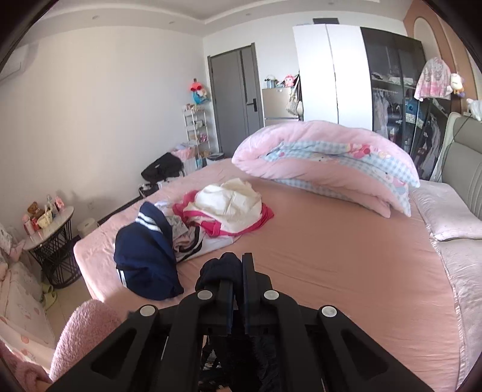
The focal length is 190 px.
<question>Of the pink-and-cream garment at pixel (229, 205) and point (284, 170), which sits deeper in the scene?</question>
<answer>point (284, 170)</answer>
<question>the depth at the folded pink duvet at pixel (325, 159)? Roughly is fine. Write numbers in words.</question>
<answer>seventy-three centimetres</answer>
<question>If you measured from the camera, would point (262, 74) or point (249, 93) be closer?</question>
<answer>point (262, 74)</answer>
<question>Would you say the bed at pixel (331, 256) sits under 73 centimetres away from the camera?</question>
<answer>yep</answer>
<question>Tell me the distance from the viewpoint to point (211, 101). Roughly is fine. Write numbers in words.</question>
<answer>two hundred seventy-three centimetres</answer>
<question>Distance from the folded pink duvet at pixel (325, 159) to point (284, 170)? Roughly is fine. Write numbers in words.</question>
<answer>twenty-one centimetres</answer>
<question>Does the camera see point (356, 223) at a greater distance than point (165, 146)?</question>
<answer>nope</answer>
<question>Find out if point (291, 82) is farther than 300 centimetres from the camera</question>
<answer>nope</answer>
